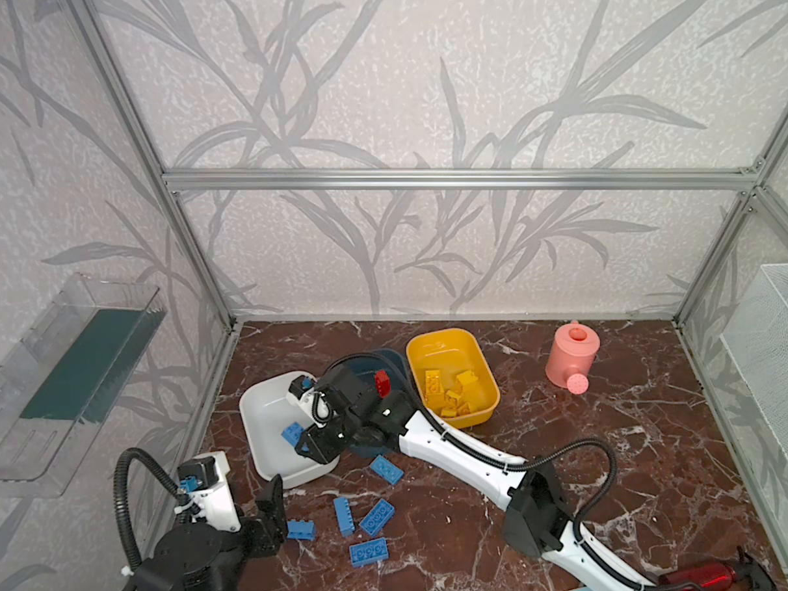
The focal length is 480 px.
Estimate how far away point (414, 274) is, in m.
1.174
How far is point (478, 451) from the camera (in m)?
0.652
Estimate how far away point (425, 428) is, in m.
0.680
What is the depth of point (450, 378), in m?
1.084
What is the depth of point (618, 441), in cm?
100.4
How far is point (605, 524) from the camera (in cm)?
89.2
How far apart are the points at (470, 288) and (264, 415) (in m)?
0.577
